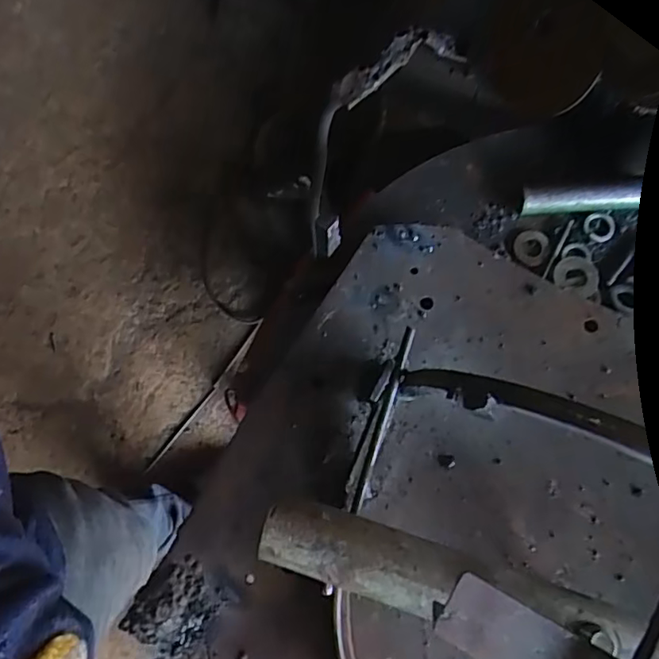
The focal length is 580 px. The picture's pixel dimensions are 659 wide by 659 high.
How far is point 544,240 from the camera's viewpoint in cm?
37.5

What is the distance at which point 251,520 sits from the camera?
314 millimetres

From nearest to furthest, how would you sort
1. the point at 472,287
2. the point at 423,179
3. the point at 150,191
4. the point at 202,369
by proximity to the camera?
the point at 472,287 → the point at 423,179 → the point at 202,369 → the point at 150,191

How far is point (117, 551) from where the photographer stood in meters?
0.513

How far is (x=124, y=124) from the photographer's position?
4.389ft

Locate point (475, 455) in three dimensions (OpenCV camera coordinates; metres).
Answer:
(0.080, 0.069, 0.320)

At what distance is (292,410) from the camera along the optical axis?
331mm

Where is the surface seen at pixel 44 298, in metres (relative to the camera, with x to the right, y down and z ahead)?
(-0.580, -0.062, 1.187)

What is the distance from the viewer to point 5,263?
1202mm

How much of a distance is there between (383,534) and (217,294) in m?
0.992

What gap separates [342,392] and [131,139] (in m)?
1.211

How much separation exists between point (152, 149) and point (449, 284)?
1.186m

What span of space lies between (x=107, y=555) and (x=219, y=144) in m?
1.078

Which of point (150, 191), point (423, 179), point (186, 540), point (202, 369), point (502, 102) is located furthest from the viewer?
point (150, 191)

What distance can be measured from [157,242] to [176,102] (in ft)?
1.150

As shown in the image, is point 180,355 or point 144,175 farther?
point 144,175

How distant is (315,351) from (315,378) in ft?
0.051

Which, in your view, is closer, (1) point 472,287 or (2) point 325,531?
(2) point 325,531

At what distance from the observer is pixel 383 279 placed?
34.7 cm

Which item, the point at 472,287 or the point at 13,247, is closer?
the point at 472,287

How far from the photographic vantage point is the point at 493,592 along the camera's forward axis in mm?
210

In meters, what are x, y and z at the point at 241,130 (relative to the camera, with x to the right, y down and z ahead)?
(-0.201, -0.455, 1.334)

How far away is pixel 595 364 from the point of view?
334 millimetres
